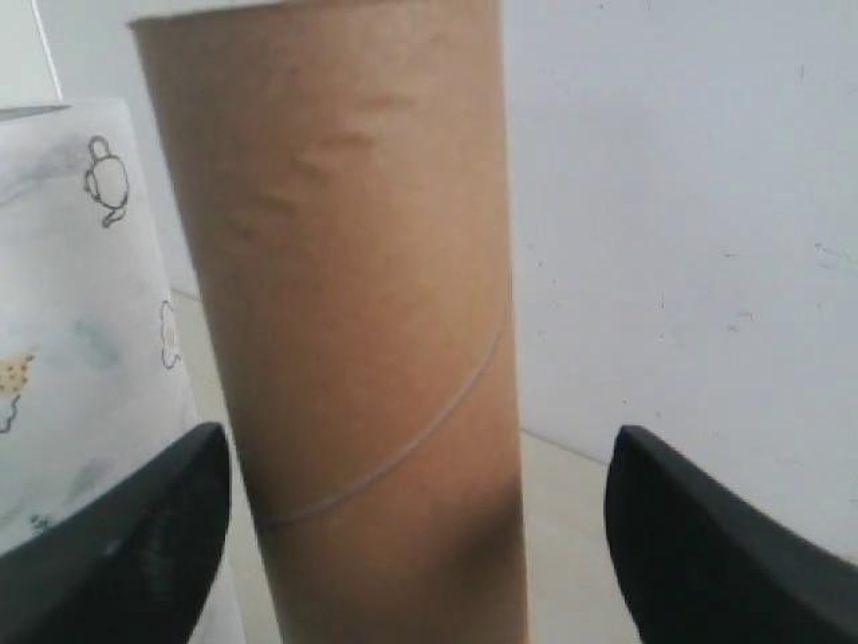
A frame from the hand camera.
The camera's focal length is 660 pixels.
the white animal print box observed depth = 21.0 cm.
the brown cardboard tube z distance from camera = 7.5 cm.
